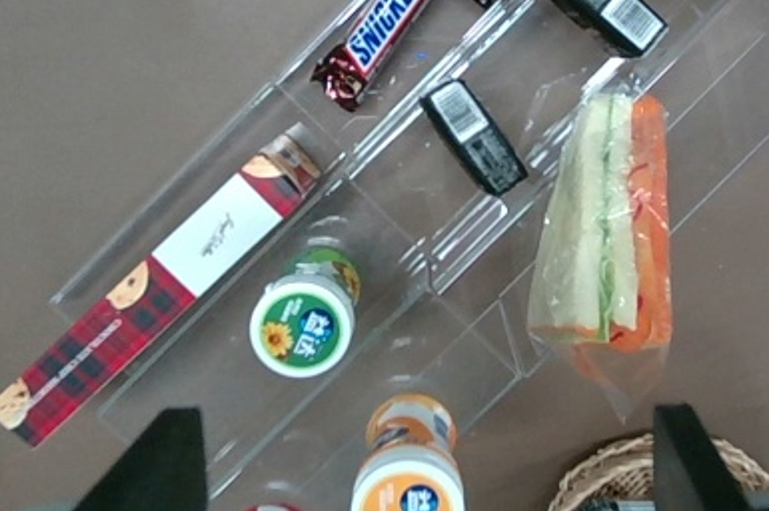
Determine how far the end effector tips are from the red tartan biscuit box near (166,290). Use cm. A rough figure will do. Distance is 37 cm.
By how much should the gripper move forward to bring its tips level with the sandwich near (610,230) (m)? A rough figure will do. Approx. 0.22 m.
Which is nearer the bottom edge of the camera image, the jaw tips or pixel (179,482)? Pixel (179,482) is closer to the bottom edge than the jaw tips.
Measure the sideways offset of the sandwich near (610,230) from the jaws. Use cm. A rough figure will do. Best guess: 7 cm right.
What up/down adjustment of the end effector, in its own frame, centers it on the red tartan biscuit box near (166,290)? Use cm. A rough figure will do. Shift 7 cm down.
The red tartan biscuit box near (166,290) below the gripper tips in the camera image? No.
